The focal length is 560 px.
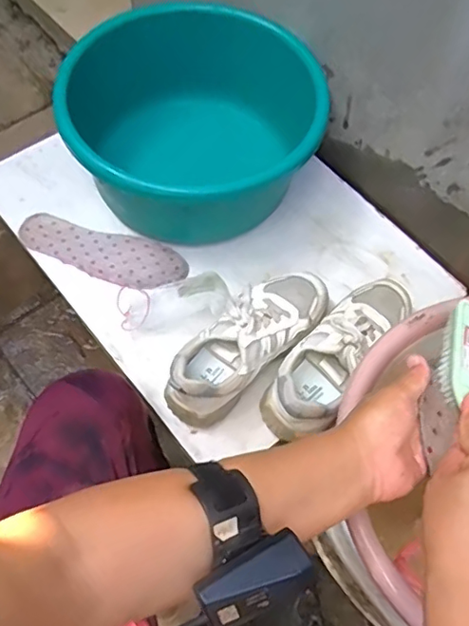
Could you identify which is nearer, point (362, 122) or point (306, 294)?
point (306, 294)

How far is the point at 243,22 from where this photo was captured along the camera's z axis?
82.1 cm

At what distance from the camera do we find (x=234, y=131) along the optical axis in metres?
0.912

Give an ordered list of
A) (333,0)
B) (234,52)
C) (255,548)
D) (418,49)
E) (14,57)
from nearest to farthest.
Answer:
1. (255,548)
2. (418,49)
3. (333,0)
4. (234,52)
5. (14,57)

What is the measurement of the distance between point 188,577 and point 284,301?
430 mm

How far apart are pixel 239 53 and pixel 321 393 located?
1.686 ft

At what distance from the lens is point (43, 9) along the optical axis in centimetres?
156.4

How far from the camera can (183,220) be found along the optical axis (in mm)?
761

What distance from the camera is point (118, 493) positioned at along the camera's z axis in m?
0.340

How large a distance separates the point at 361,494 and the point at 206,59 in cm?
68.7

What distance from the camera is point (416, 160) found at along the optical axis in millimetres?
761

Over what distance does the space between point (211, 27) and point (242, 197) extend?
0.272 meters

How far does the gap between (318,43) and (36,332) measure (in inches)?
29.03

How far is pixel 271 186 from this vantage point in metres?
0.729

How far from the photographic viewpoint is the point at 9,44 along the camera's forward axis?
1.572 metres

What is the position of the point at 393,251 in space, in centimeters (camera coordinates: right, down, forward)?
(23.1, -8.9, 83.4)

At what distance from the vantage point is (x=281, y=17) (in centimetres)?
83.8

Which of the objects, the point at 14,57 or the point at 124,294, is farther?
the point at 14,57

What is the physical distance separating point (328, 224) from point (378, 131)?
0.468 ft

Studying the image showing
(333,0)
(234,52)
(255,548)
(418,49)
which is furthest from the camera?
(234,52)

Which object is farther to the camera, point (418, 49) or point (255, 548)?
point (418, 49)

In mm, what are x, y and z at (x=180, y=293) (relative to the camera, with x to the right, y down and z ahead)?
(-72, -26, 756)

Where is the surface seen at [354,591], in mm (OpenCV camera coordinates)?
(168, 389, 764)
